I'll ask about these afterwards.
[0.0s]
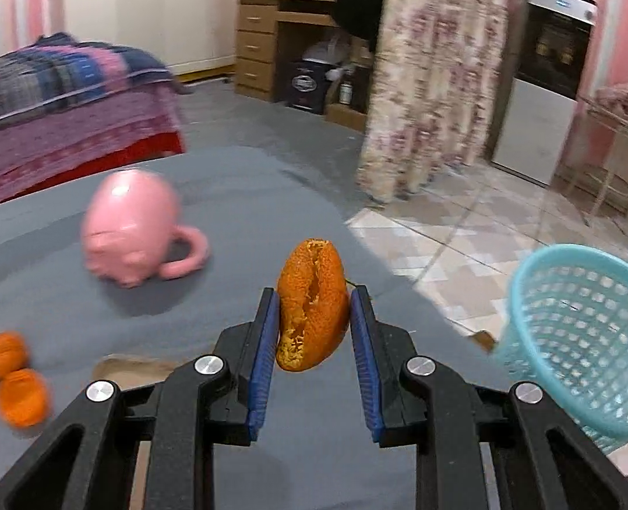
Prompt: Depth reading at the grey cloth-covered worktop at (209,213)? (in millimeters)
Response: 346 millimetres

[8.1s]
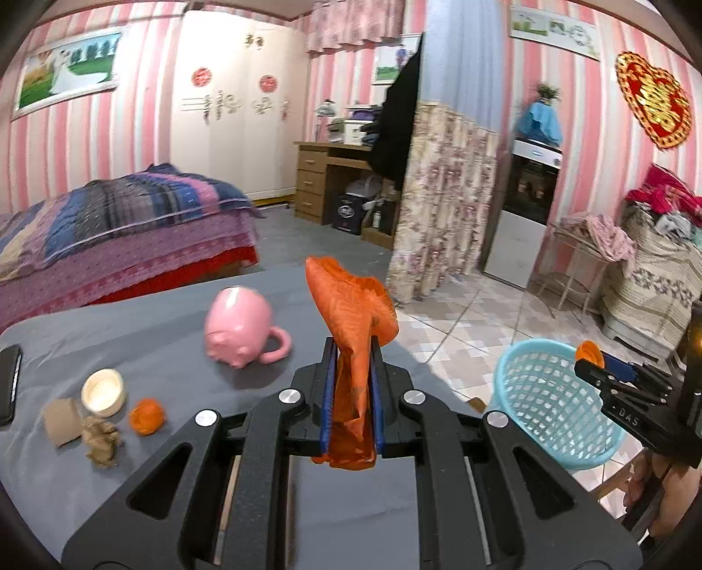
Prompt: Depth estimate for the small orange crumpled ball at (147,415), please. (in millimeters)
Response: 177 millimetres

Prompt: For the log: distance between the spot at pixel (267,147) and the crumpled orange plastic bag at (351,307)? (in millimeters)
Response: 2970 millimetres

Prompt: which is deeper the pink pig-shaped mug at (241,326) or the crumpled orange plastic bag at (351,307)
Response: the pink pig-shaped mug

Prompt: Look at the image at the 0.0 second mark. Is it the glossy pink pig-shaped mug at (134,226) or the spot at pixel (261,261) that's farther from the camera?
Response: the spot at pixel (261,261)

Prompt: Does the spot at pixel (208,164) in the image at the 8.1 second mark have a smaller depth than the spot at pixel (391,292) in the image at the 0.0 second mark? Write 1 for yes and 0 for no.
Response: 0

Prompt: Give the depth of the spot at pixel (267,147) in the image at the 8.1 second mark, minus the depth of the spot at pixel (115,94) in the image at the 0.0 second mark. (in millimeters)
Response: 1633 millimetres

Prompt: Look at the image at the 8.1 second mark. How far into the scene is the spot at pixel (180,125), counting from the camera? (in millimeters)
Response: 1754 millimetres

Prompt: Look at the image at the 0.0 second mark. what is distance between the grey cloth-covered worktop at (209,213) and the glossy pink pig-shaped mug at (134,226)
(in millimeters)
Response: 109 millimetres

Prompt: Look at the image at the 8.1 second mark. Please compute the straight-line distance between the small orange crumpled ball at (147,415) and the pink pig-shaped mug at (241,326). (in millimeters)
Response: 143 millimetres

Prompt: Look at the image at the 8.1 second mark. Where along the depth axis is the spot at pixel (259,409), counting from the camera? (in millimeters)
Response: 66 millimetres

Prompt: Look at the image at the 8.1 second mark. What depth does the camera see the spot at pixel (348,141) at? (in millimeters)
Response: 2280 millimetres

